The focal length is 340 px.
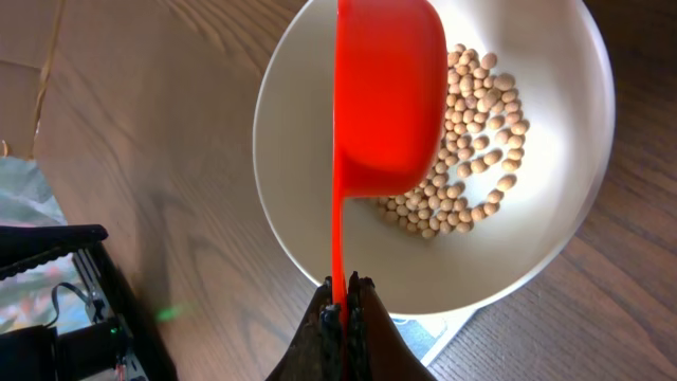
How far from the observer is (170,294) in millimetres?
442

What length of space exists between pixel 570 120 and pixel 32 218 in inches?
44.70

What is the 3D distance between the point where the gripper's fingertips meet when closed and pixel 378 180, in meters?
0.04

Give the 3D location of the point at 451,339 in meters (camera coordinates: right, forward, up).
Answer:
(0.081, 0.239, -0.105)

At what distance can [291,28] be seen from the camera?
185mm

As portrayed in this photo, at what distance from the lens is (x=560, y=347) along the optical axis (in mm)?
203

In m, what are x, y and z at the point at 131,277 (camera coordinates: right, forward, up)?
(-0.299, 0.500, -0.131)

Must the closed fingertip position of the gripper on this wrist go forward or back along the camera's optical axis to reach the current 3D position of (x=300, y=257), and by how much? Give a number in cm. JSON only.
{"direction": "forward", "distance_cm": 9.2}

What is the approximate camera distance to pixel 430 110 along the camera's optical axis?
3.59 inches

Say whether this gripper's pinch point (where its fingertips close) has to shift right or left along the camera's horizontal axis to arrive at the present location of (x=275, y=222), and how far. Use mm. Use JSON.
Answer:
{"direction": "left", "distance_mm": 33}

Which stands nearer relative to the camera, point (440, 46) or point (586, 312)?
point (440, 46)

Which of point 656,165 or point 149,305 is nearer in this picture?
point 656,165

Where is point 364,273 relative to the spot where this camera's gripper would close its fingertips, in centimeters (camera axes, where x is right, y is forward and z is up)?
(1.6, 9.1, -1.1)

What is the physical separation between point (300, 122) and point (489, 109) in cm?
10.9

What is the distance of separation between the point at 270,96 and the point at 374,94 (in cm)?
12.4

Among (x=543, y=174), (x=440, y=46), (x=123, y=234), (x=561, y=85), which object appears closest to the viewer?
(x=440, y=46)

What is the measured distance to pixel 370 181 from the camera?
0.09 m

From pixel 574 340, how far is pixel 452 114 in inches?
5.90

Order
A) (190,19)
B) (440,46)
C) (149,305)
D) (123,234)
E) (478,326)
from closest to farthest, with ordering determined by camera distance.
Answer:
(440,46)
(478,326)
(190,19)
(149,305)
(123,234)

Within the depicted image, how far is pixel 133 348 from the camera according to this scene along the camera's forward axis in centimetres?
44.9

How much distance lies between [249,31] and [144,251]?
0.33 meters

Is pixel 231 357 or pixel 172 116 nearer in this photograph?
pixel 231 357

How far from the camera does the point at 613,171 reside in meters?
0.19

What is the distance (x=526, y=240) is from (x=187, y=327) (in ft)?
1.33

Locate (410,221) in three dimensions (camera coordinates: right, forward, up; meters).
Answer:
(0.046, 0.211, -0.020)

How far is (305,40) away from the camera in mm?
191

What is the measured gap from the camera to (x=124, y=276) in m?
0.52
